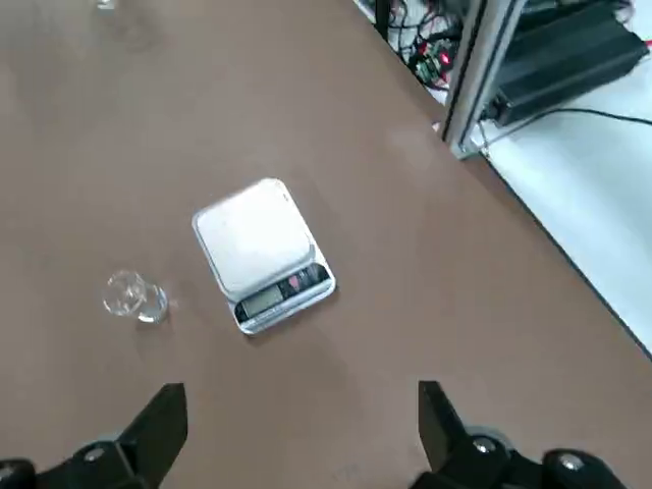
<question>Need depth of the silver pan @ column 262, row 253 from the camera.</question>
<answer>554 mm.</answer>
<question>Is the surface at column 290, row 39 less than 1000 mm from the camera?</question>
<answer>Yep.</answer>
<question>So how far away from us is the surface at column 488, row 372 in this picture?</question>
<answer>505 mm.</answer>
